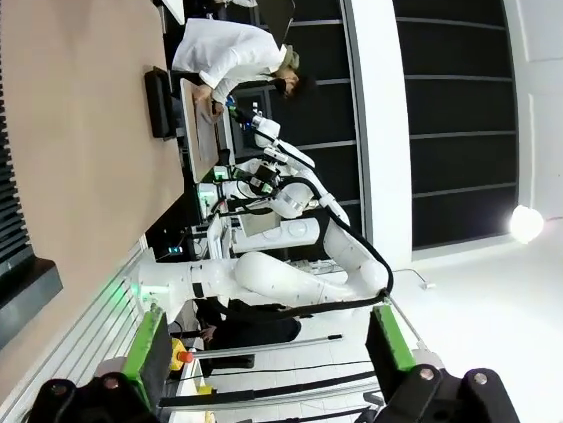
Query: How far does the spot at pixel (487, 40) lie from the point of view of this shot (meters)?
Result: 4.567 meters
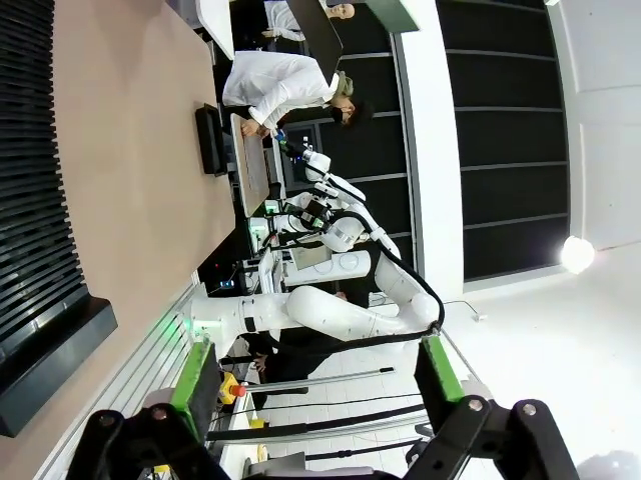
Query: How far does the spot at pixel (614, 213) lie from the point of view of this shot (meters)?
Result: 3.997 meters
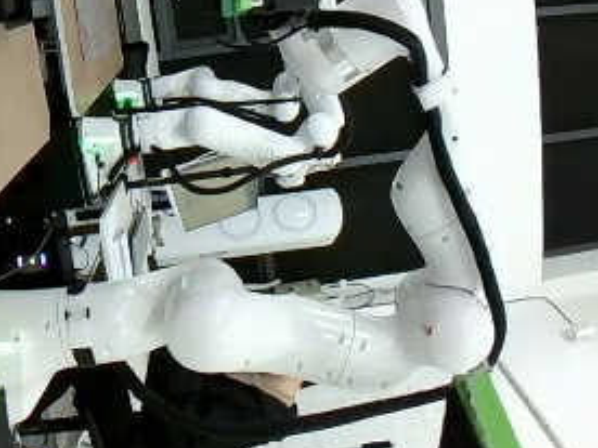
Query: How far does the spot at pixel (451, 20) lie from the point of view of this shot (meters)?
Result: 4.703 meters
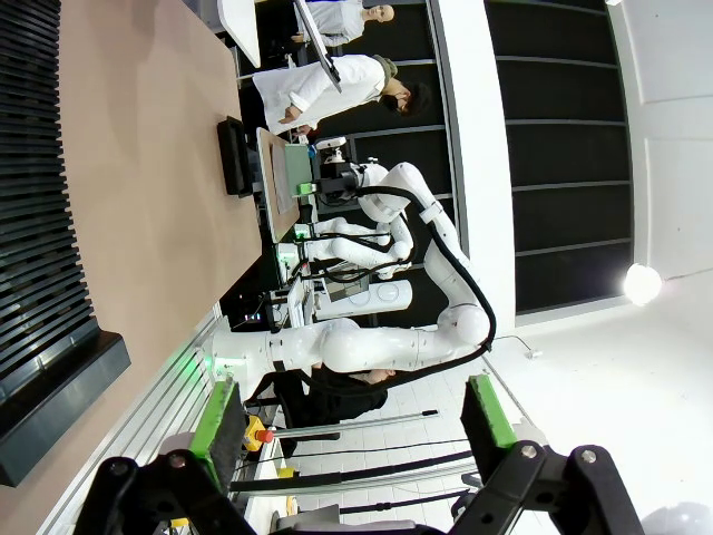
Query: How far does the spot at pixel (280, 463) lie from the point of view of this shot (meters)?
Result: 1.274 meters
